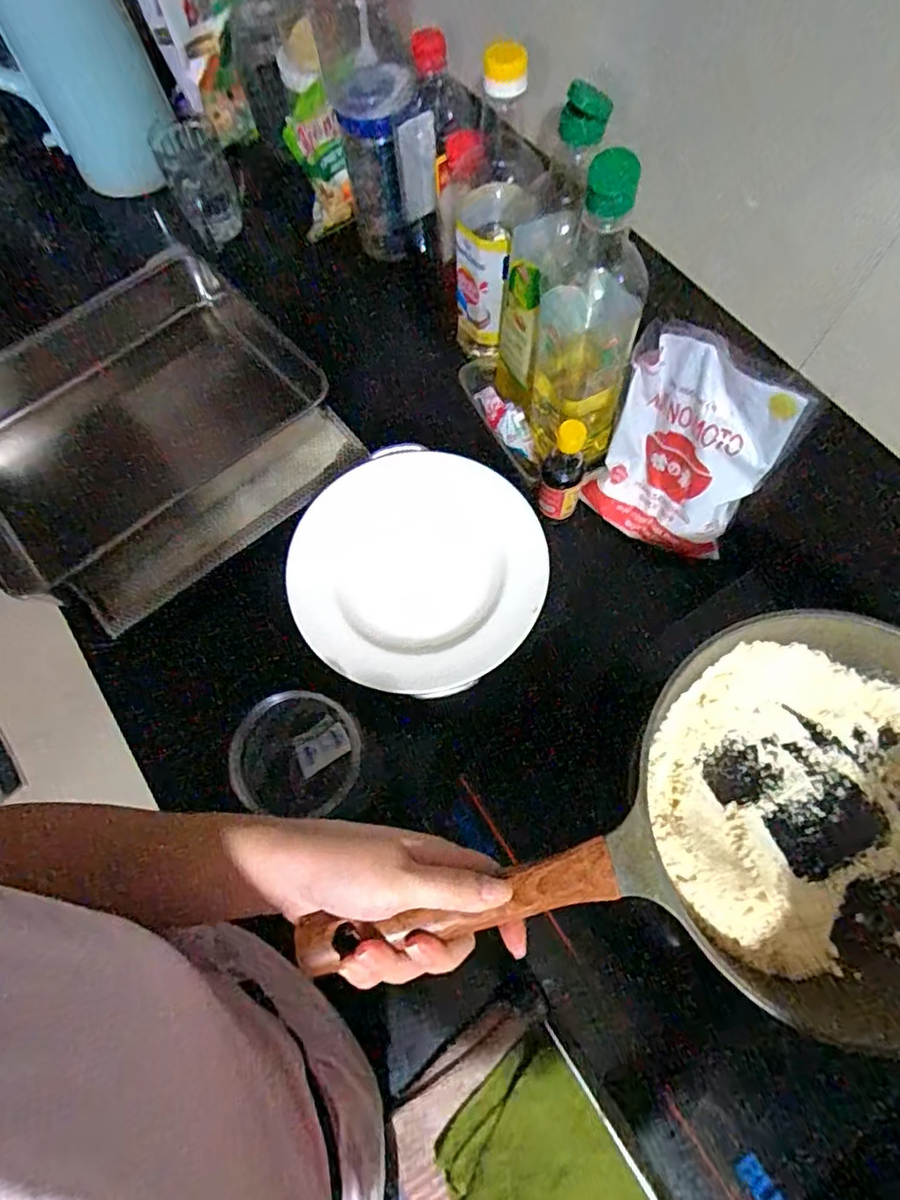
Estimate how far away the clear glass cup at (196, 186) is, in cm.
76.3
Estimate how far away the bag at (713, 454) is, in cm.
53.9
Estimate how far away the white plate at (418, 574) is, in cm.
50.0
